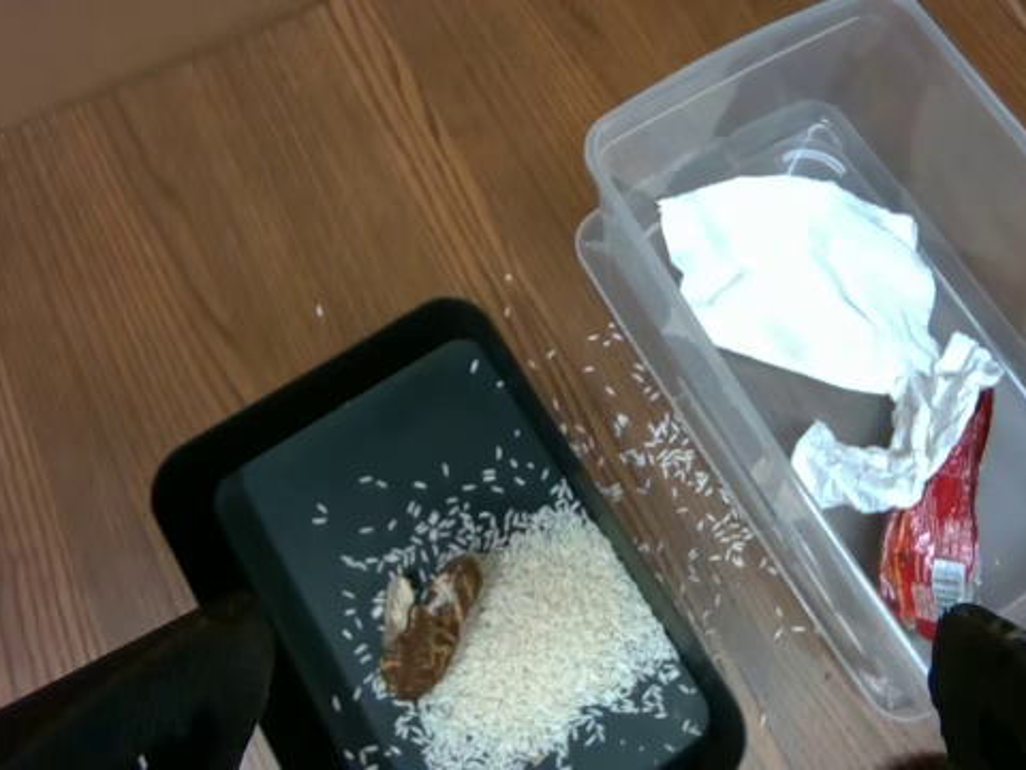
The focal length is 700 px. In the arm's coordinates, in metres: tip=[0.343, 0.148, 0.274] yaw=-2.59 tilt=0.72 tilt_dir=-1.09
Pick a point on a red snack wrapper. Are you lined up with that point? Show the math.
Red snack wrapper: at (928, 567)
Where the gripper would land if lowered straight down: (571, 589)
Error right in the picture: about 0.176 m
Error up in the picture: about 0.011 m
Picture right, in the arm's axes = (cos(yaw), sin(yaw)) = (cos(-2.59), sin(-2.59)) = (-0.852, -0.524)
Picture up, in the arm's axes = (-sin(yaw), cos(yaw)) = (0.524, -0.852)
Move = error right * picture right + error up * picture up = 0.176 * (-0.852, -0.524) + 0.011 * (0.524, -0.852) = (-0.144, -0.102) m
Target = tip + move = (0.343, 0.148) + (-0.144, -0.102) = (0.199, 0.046) m
Length of the move = sqrt((-0.144)^2 + (-0.102)^2) = 0.176 m
Lined up (within 0.02 m)? 0.176 >= 0.02, so no
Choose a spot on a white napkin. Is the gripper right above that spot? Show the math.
White napkin: at (809, 281)
Where the gripper would land if lowered straight down: (571, 589)
Error right in the picture: about 0.130 m
Error up in the picture: about 0.167 m
Picture right, in the arm's axes = (cos(yaw), sin(yaw)) = (cos(-2.59), sin(-2.59)) = (-0.852, -0.524)
Picture up, in the arm's axes = (-sin(yaw), cos(yaw)) = (0.524, -0.852)
Move = error right * picture right + error up * picture up = 0.130 * (-0.852, -0.524) + 0.167 * (0.524, -0.852) = (-0.023, -0.210) m
Target = tip + move = (0.343, 0.148) + (-0.023, -0.210) = (0.320, -0.062) m
Length of the move = sqrt((-0.023)^2 + (-0.210)^2) = 0.211 m
Lined up (within 0.02 m)? 0.211 >= 0.02, so no
